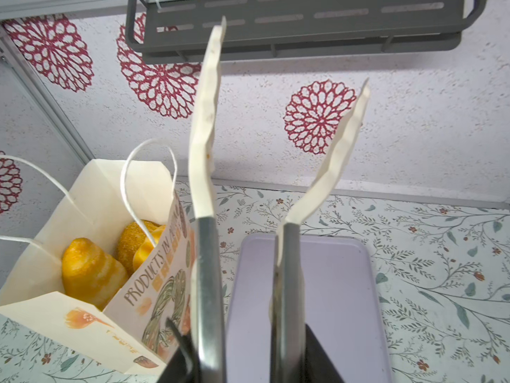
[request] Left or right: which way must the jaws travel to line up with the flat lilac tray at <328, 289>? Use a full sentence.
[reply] Relative to my fingers, the flat lilac tray at <328, 289> is on my right.
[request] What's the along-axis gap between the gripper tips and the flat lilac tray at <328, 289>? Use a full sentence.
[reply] The remaining forward travel before the fingers are even with the flat lilac tray at <328, 289> is 27.1 centimeters.
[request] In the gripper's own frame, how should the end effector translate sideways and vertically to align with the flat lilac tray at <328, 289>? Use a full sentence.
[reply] The sideways and vertical offset from the gripper's axis to the flat lilac tray at <328, 289> is 15.1 centimeters right and 25.6 centimeters down.
